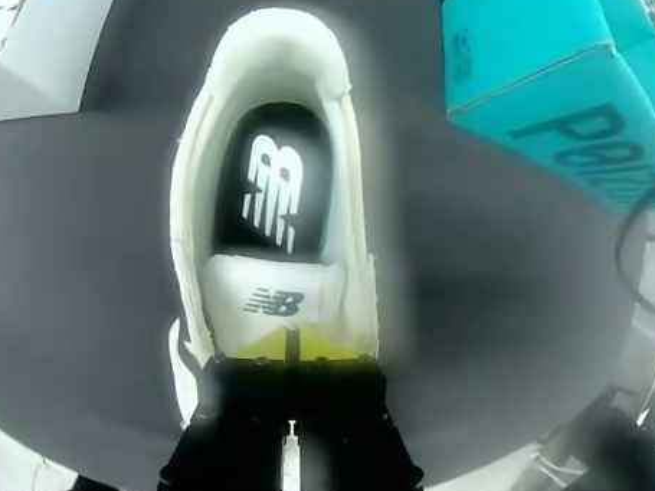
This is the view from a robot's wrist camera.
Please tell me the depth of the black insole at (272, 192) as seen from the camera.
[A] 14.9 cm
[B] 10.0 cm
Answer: [A] 14.9 cm
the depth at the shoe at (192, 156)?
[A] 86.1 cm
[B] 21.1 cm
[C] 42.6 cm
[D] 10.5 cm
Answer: [D] 10.5 cm
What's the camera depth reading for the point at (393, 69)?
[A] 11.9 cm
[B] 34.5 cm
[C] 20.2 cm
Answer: [C] 20.2 cm
